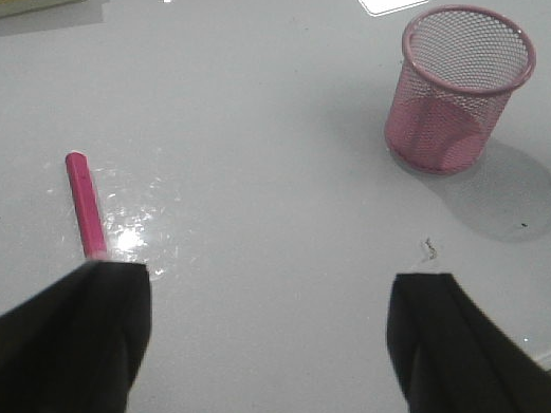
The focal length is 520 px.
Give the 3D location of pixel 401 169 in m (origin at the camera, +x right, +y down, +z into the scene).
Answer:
(0.102, -0.030, 0.420)

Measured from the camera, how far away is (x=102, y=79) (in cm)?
47.1

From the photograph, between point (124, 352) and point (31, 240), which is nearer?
point (124, 352)

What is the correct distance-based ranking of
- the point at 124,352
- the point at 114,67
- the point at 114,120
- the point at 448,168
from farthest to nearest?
1. the point at 114,67
2. the point at 114,120
3. the point at 448,168
4. the point at 124,352

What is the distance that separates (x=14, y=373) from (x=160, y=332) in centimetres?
28.8

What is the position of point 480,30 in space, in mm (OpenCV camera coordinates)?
(150, -130, 377)

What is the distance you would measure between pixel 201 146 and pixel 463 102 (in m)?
0.21

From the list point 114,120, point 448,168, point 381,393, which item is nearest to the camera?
point 381,393

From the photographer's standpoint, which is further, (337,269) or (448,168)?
(448,168)

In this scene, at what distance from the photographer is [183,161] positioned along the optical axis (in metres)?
0.42

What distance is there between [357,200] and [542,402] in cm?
33.4

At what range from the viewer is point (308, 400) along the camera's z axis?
0.33 metres

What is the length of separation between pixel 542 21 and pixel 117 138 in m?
0.42

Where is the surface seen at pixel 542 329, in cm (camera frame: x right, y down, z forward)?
(17.9, 8.2, 35.5)

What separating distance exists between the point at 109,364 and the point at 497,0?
1.845ft

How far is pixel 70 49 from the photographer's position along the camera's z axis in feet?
1.61

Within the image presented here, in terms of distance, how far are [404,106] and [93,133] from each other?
0.842 ft

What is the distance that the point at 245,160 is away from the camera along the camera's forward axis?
1.395 ft

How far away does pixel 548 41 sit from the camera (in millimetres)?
496

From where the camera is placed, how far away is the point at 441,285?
0.10 m

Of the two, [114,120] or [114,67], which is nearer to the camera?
[114,120]

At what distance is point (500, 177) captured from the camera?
41.6 centimetres

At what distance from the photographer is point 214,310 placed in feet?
1.18
